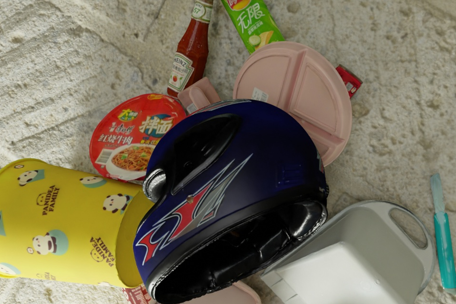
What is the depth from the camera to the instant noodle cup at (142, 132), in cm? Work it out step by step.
Opposite edges: (159, 94), (104, 177)
True size parallel to the image plane ≈ 18.8 cm
Size in the image = √((159 - 104)² + (177 - 94)²) = 100 px
Focal length ≈ 440 px
Depth = focal length · true size / size in the image = 440 · 18.8 / 100 = 82.7 cm
